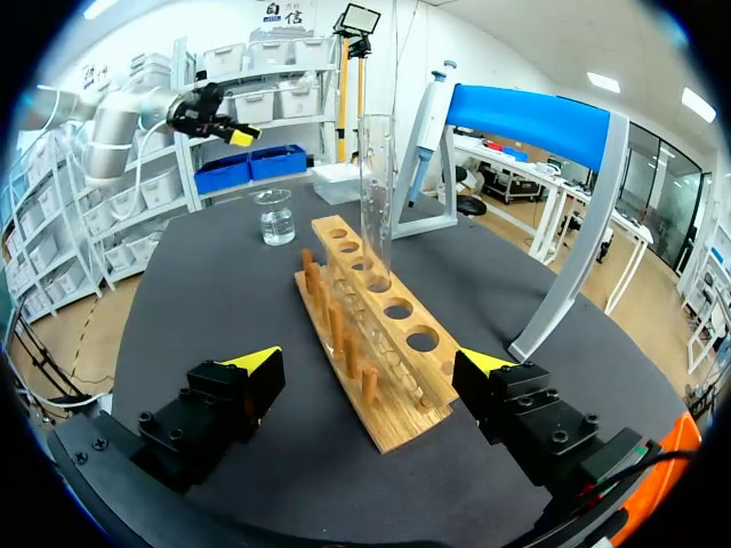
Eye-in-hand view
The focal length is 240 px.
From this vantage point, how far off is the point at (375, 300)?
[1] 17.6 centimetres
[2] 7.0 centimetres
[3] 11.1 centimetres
[1] 17.6 centimetres
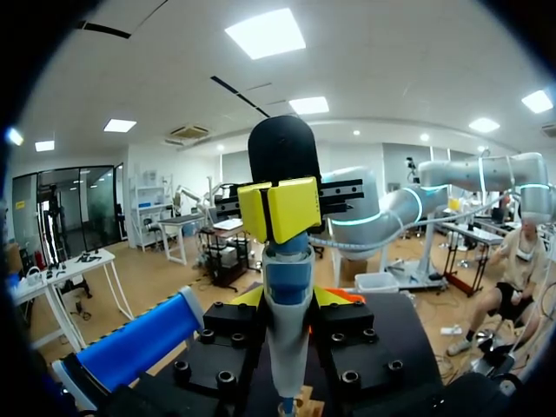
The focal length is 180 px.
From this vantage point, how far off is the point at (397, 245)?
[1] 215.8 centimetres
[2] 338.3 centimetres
[2] 338.3 centimetres
